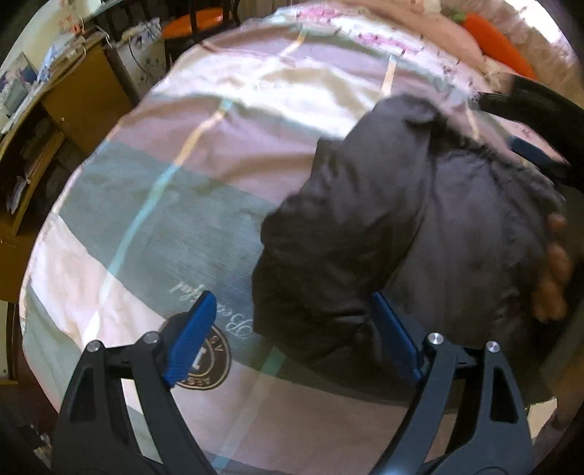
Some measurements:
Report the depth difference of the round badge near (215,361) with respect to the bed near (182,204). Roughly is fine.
Roughly -5 centimeters.
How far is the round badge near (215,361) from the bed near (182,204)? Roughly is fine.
Roughly 17 centimeters.
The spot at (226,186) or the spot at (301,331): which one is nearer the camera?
The spot at (301,331).
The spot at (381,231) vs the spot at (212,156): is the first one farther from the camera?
Nope.
